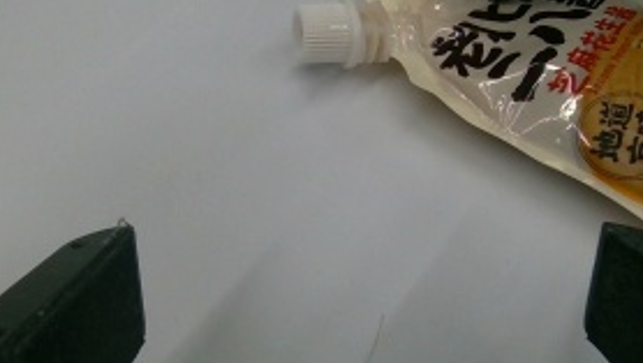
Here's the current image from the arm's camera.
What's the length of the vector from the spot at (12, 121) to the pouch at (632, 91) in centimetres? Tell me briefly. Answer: Just about 17.9 centimeters.
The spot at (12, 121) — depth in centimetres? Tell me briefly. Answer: Depth: 15.5 centimeters.
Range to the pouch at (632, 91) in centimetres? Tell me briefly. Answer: Roughly 13.5 centimeters.
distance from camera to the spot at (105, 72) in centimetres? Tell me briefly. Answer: Roughly 16.6 centimeters.
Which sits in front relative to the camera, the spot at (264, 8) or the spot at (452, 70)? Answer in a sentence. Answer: The spot at (452, 70) is nearer the lens.
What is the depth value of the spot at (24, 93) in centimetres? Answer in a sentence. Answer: The depth is 16.2 centimeters.
